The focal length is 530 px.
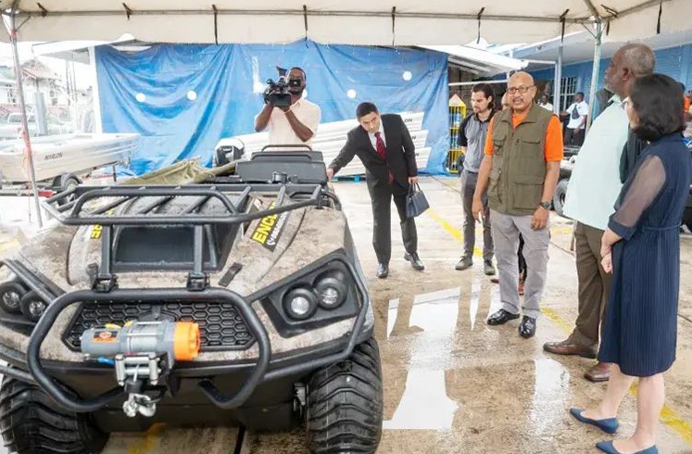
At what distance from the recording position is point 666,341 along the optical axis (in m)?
2.36

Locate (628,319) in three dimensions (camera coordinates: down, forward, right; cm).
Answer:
(42, 239, 128)

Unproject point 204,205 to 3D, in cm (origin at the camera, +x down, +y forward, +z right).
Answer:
(-10, 236, -62)

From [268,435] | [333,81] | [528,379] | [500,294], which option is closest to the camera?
[268,435]

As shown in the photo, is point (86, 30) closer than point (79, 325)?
No

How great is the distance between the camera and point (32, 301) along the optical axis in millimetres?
1913

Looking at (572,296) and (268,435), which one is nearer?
(268,435)

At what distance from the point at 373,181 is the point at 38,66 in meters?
17.3

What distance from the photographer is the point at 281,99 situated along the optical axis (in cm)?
441

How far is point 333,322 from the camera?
76.0 inches

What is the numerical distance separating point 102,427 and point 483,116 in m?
4.21

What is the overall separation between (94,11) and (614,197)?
481 centimetres

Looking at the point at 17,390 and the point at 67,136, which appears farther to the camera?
the point at 67,136

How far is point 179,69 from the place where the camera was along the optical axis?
11.8 meters

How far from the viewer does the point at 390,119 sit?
5149 mm

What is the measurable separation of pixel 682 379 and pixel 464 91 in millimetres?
13144

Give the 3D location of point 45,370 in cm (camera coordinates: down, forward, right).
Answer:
(48, 182, -101)

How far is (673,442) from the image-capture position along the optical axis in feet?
8.67

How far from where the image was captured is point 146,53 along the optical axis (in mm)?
11785

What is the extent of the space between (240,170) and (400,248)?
3295 mm

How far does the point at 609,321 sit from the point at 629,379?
348 millimetres

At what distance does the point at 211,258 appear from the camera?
1.95 meters

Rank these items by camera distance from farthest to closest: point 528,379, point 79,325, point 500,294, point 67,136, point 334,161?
point 67,136 → point 334,161 → point 500,294 → point 528,379 → point 79,325
